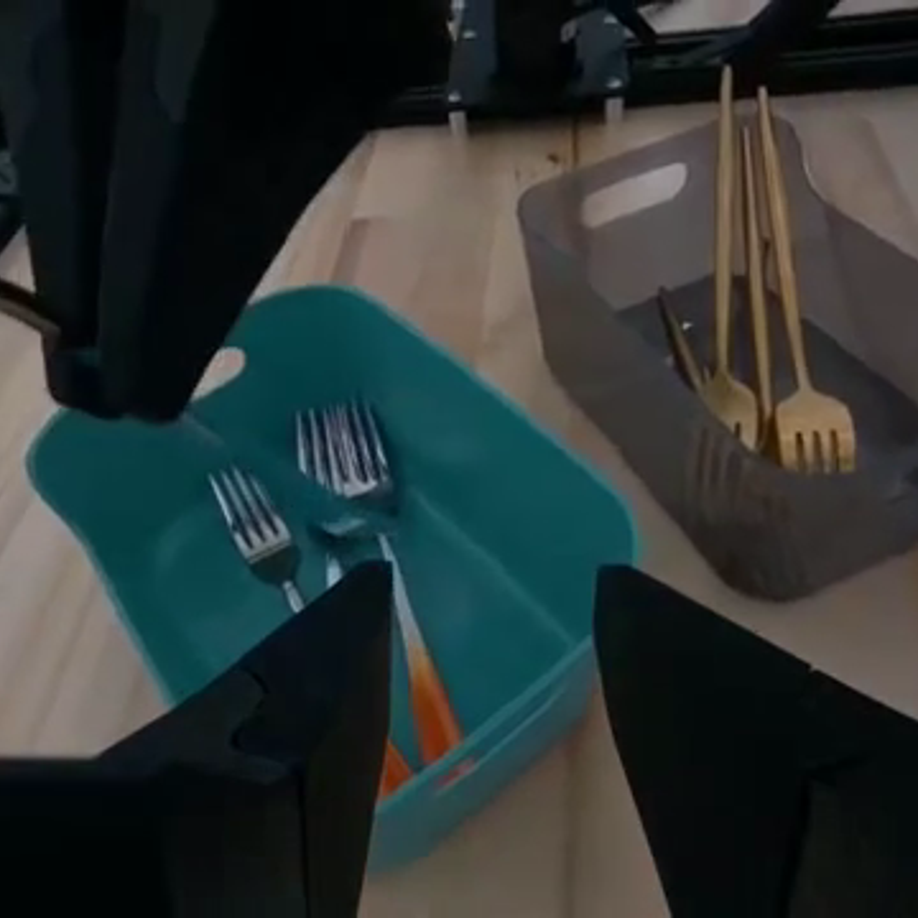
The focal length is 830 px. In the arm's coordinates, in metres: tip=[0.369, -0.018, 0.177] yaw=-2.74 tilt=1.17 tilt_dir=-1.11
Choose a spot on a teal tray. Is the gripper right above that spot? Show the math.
Teal tray: at (531, 513)
Going straight down, the gripper lands: below the picture
Gap right in the picture: about 0.007 m
Gap up in the picture: about 0.139 m
Picture right, in the arm's axes = (cos(yaw), sin(yaw)) = (cos(-2.74), sin(-2.74)) = (-0.920, -0.391)
Picture up, in the arm's axes = (-sin(yaw), cos(yaw)) = (0.391, -0.920)
Move = gap right * picture right + gap up * picture up = 0.007 * (-0.920, -0.391) + 0.139 * (0.391, -0.920) = (0.048, -0.131) m
New position = tip + move = (0.369, -0.018) + (0.048, -0.131) = (0.417, -0.149) m
Distance to move = sqrt(0.048^2 + (-0.131)^2) = 0.140 m
Lined up (within 0.02 m)? 0.140 >= 0.02, so no
